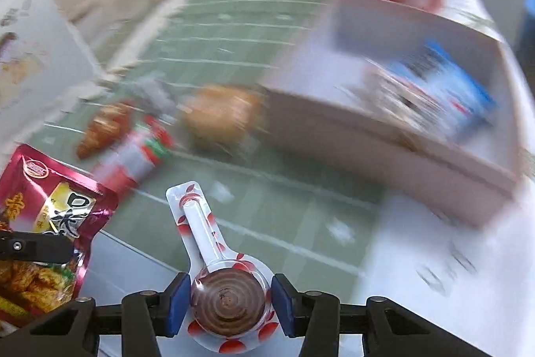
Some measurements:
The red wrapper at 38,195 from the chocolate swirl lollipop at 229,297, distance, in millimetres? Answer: Roughly 140 millimetres in a straight line.
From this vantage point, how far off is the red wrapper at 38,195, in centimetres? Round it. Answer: I'd say 17 centimetres.
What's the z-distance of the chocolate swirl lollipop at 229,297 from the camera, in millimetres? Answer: 129 millimetres from the camera.
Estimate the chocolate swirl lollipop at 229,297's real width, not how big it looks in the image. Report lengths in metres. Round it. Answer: 0.03 metres or so.
